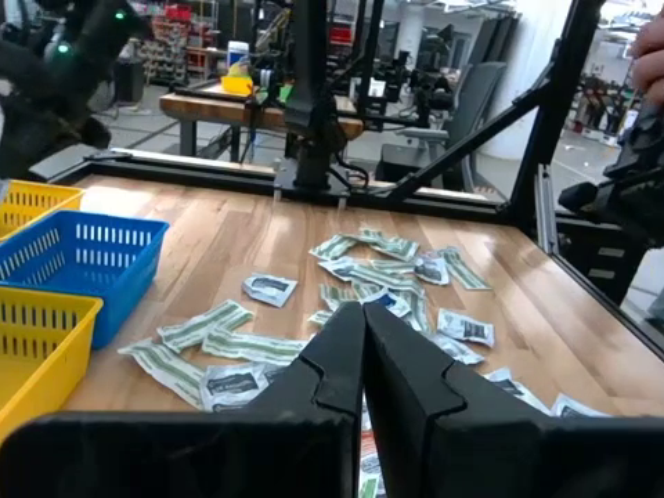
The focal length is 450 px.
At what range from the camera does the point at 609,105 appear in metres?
3.67

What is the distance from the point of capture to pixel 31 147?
417 millimetres

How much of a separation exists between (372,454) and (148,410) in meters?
0.15

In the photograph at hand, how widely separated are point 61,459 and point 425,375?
0.05 metres

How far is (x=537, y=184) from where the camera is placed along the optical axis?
0.73m

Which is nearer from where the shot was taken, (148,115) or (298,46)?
(298,46)

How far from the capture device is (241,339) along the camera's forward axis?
382 millimetres

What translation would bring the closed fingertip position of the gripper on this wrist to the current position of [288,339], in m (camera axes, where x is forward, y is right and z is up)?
(0.285, -0.046, -0.060)

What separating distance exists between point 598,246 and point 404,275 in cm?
45.7

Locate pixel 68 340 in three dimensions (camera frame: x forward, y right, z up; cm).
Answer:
(26.4, -15.9, -5.6)

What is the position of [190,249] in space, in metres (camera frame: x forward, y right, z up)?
(0.529, -0.169, -0.001)

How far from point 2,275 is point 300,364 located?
1.251ft

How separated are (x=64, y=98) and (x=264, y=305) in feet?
0.89

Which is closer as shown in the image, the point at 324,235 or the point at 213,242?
the point at 213,242

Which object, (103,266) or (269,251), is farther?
(269,251)

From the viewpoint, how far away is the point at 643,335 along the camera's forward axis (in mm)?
481

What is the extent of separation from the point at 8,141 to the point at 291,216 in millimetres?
359

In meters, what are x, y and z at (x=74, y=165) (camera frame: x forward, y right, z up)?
(0.706, -0.414, 0.134)

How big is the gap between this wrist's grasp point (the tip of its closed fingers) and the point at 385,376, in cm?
2.9

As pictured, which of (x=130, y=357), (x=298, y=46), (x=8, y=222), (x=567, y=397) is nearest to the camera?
(x=130, y=357)

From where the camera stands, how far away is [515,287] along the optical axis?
0.56 m

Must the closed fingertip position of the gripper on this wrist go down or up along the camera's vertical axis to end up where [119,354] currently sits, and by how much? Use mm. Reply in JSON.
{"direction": "down", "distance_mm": 62}

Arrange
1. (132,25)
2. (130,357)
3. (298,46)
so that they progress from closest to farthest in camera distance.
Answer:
1. (130,357)
2. (132,25)
3. (298,46)

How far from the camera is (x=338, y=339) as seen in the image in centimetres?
8.3

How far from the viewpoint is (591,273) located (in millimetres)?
809

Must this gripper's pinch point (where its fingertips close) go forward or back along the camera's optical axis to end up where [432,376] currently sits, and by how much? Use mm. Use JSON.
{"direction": "back", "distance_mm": 40}

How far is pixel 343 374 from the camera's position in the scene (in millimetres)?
70
